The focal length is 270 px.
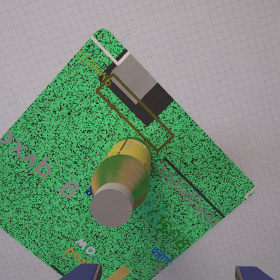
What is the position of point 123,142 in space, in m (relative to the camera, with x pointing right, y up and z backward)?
(-0.018, -0.003, -0.303)

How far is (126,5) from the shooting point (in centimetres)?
30.6

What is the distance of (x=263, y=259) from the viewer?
13.92 inches

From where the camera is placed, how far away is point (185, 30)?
30.6 centimetres

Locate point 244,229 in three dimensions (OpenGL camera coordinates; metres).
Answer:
(0.139, -0.120, -0.347)

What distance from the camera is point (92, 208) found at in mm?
194

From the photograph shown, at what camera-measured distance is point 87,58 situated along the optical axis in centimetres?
31.9

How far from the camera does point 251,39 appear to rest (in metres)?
0.303

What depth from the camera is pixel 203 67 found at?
312 millimetres

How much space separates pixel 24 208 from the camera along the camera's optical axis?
36.1 centimetres

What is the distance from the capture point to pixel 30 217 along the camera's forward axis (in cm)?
36.3
